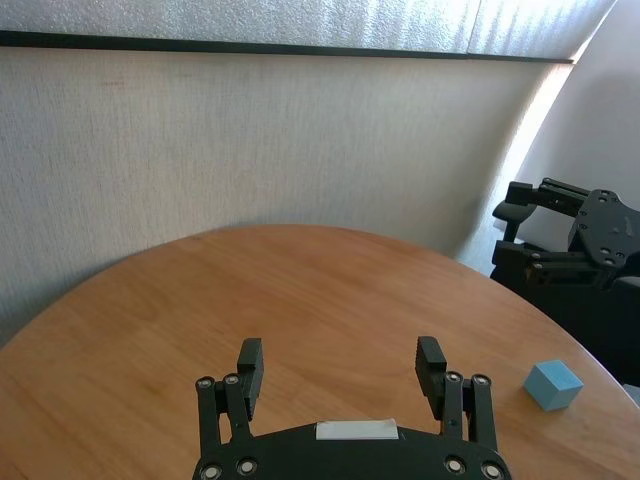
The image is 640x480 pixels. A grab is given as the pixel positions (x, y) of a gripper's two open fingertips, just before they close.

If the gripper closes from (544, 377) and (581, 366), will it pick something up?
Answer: No

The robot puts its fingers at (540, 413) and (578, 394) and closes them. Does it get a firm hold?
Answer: Yes

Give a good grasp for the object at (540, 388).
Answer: [[526, 411], [590, 396]]

